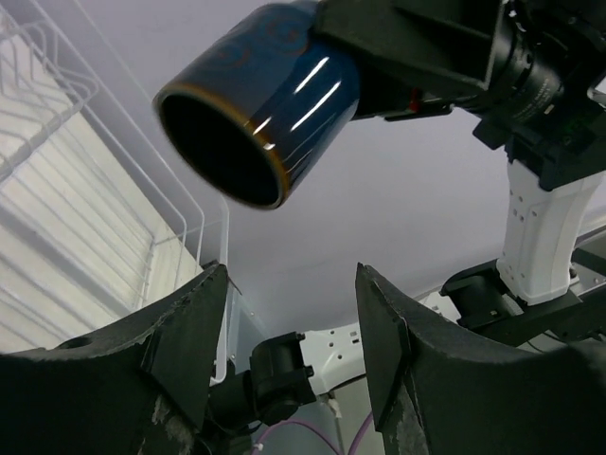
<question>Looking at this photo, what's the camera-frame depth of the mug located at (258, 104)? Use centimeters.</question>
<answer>12.9</answer>
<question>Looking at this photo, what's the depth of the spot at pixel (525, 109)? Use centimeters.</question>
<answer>24.7</answer>
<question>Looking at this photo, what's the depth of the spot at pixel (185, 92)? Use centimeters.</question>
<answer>12.6</answer>
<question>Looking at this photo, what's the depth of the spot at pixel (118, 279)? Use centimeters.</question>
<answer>44.0</answer>
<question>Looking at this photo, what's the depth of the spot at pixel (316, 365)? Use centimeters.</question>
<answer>43.0</answer>
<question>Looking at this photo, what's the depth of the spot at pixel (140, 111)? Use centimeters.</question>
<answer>58.5</answer>
